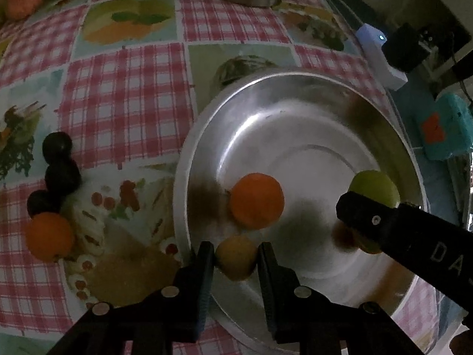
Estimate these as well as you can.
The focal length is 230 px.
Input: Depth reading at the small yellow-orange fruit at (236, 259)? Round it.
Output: 4 inches or so.
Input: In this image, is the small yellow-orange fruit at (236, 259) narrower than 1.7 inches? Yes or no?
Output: yes
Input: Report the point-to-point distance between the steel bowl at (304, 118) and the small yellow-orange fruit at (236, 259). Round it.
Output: Just about 6 inches.
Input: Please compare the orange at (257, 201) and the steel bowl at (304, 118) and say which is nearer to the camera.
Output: The orange, by the look of it.
